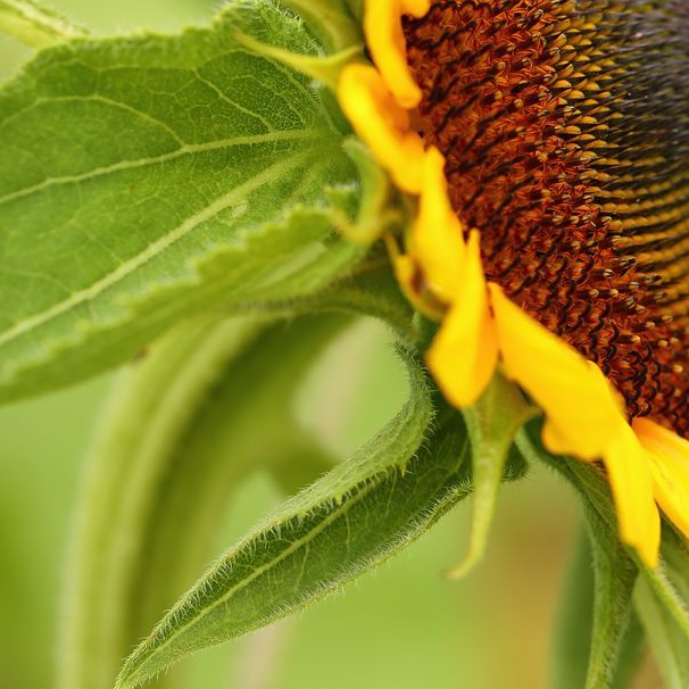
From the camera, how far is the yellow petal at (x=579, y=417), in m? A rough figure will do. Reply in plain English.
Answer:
In camera coordinates, the yellow petal at (x=579, y=417) has a depth of 0.28 m.
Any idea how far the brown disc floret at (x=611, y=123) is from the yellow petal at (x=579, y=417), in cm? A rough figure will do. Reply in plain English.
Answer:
Going straight from the brown disc floret at (x=611, y=123) to the yellow petal at (x=579, y=417) covers 7 cm.
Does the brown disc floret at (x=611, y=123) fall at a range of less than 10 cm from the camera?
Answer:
nope
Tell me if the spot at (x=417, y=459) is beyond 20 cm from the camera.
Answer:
yep
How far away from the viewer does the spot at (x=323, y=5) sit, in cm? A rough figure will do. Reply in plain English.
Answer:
The range from the camera to the spot at (x=323, y=5) is 29 cm.
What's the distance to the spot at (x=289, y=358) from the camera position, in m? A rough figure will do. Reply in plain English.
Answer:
Measured from the camera, the spot at (x=289, y=358) is 0.33 m away.
